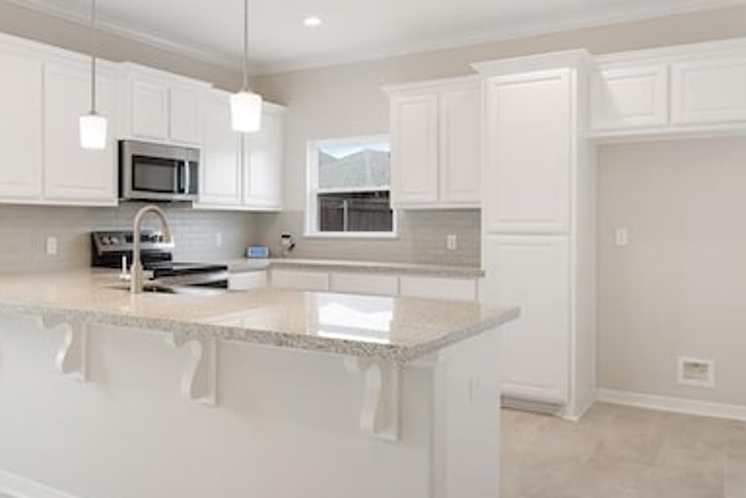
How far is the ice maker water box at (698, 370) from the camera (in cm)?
445.9
